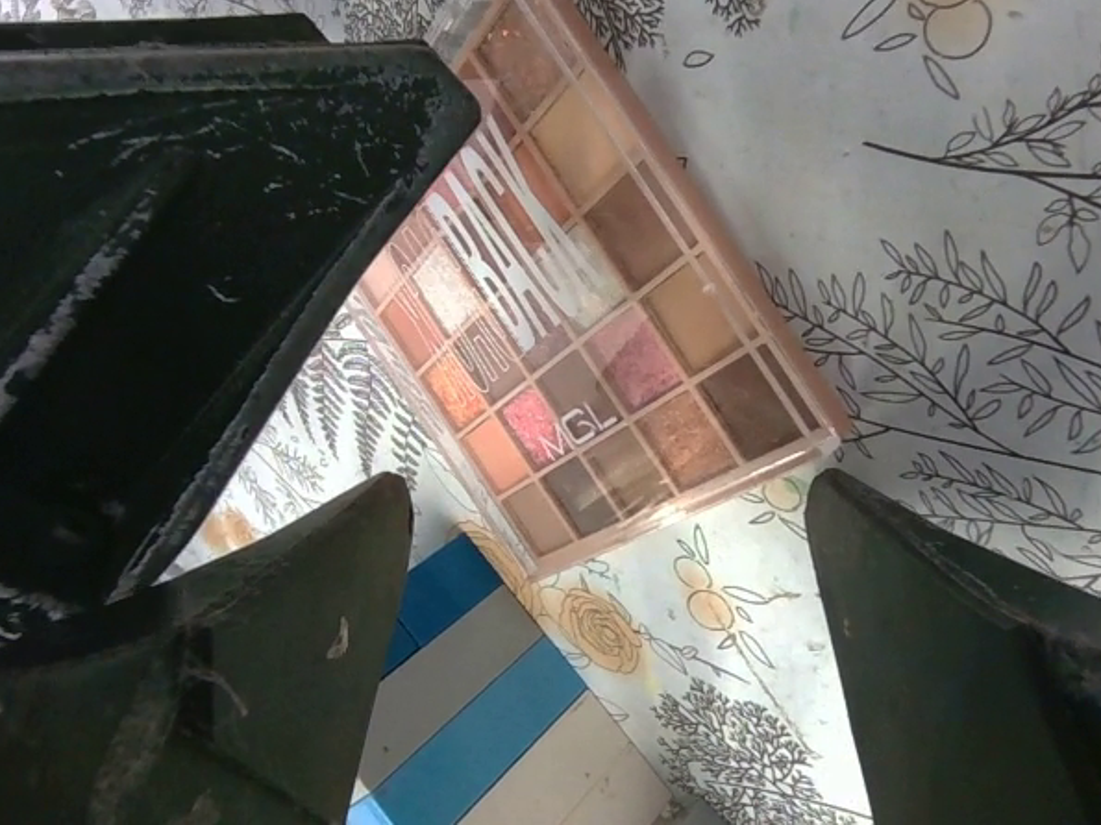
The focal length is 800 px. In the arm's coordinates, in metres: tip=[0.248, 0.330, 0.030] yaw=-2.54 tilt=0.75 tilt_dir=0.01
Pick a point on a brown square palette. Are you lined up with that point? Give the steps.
Brown square palette: pixel (559, 293)
Going straight down, the gripper lands at: (682, 435)
Gap right in the picture ≈ -0.033 m
Gap up in the picture ≈ 0.024 m
Picture right, in the arm's axes = (cos(yaw), sin(yaw)) = (cos(-2.54), sin(-2.54)) = (-0.824, -0.566)
Picture up, in the arm's axes = (-sin(yaw), cos(yaw)) = (0.566, -0.824)
Move = gap right × picture right + gap up × picture up = -0.033 × (-0.824, -0.566) + 0.024 × (0.566, -0.824) = (0.041, -0.001) m
Target = tip + move = (0.248, 0.330) + (0.041, -0.001) = (0.289, 0.329) m
Length of the move = √(0.041² + (-0.001)²) = 0.041 m
Lined up (within 0.02 m)? 0.041 ≥ 0.02, so no
